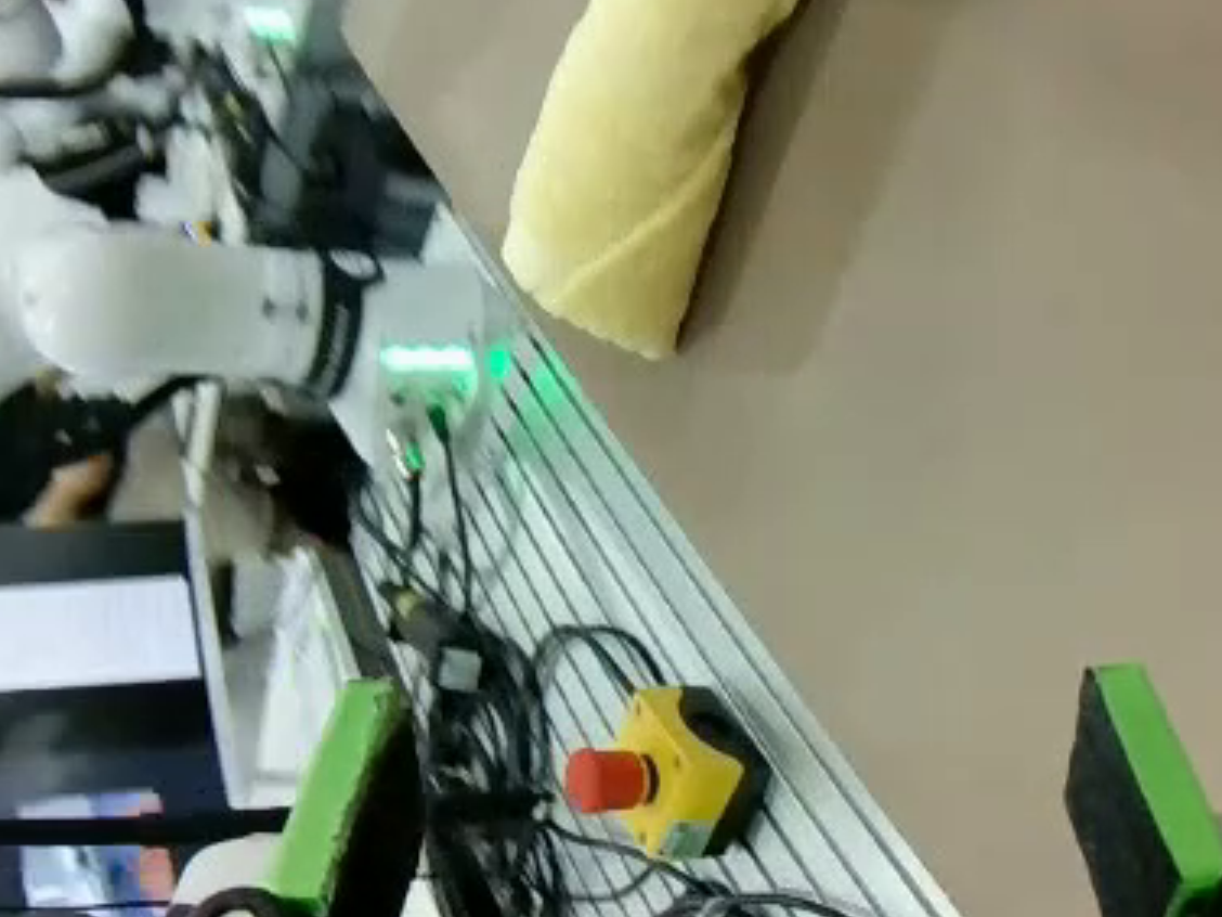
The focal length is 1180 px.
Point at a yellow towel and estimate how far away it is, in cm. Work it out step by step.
Pixel: (671, 50)
Endpoints: (573, 29), (750, 95)
Size in the image = √((750 − 573)² + (95 − 29)²) = 189 px
Physical size ≈ 7.2 cm
Depth = focal length × physical size ÷ size in the image = 1180 × 7.2 ÷ 189 = 45.0 cm
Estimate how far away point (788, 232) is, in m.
0.441
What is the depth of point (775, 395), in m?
0.438
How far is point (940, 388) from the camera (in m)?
0.372
